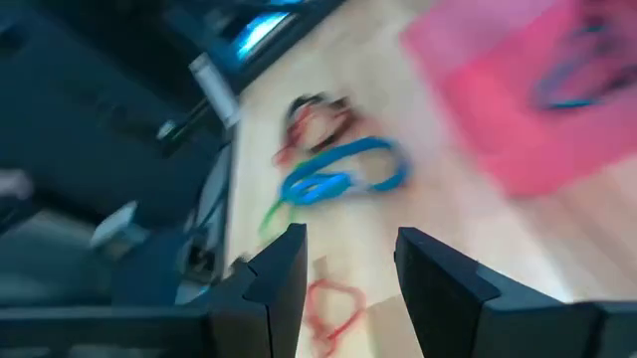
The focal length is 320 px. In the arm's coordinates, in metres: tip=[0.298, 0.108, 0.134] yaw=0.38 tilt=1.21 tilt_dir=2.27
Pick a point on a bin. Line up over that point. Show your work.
Bin: at (498, 109)
Spot straight below the gripper: (497, 334)
Offset right in the image ≈ 0.060 m
Offset up in the image ≈ 0.164 m
Image right, in the arm's axes = (cos(yaw), sin(yaw)) = (cos(0.38), sin(0.38)) = (0.929, 0.371)
Image up, in the arm's axes = (-sin(yaw), cos(yaw)) = (-0.371, 0.929)
Move = offset right * image right + offset up * image up = 0.060 * (0.929, 0.371) + 0.164 * (-0.371, 0.929) = (-0.005, 0.175) m
Target = tip + move = (0.298, 0.108) + (-0.005, 0.175) = (0.293, 0.283) m
Length of the move = sqrt((-0.005)^2 + 0.175^2) = 0.175 m
Already lined up (within 0.02 m)? 0.175 >= 0.02, so no
